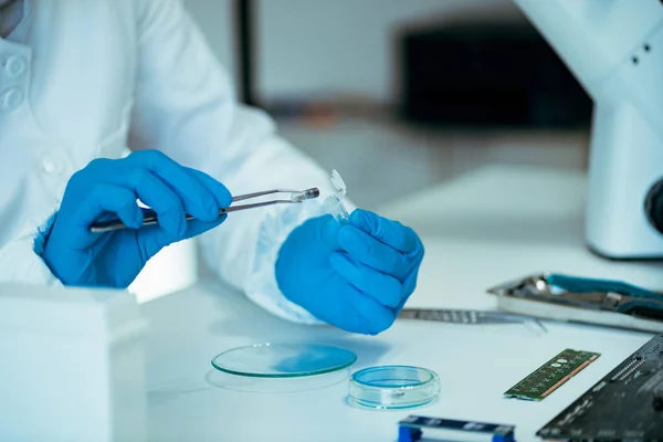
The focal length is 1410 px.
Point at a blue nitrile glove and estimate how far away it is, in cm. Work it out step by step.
Pixel: (120, 203)
Opposite edges: (43, 259), (209, 177)
Apparent size = √((209 - 43)² + (259 - 177)²) = 185 px
Real size ≈ 11.2 cm
Depth = focal length × real size / apparent size = 1410 × 11.2 / 185 = 85.4 cm
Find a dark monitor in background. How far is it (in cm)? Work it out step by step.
Pixel: (488, 80)
Opposite edges: (400, 64), (590, 100)
Apparent size = √((590 - 400)² + (100 - 64)²) = 193 px
Real size ≈ 49.1 cm
Depth = focal length × real size / apparent size = 1410 × 49.1 / 193 = 358.7 cm
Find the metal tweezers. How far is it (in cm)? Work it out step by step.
Pixel: (154, 220)
Opposite edges: (90, 229), (319, 191)
Apparent size = √((319 - 90)² + (229 - 191)²) = 232 px
Real size ≈ 14.3 cm
Depth = focal length × real size / apparent size = 1410 × 14.3 / 232 = 86.9 cm
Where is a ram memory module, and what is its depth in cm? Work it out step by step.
Pixel: (551, 375)
Opposite edges: (508, 397), (597, 353)
Apparent size = √((597 - 508)² + (397 - 353)²) = 99 px
Real size ≈ 6.0 cm
Depth = focal length × real size / apparent size = 1410 × 6.0 / 99 = 85.5 cm
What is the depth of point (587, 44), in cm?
112.1
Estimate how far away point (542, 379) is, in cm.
85.7
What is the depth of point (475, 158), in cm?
344.8
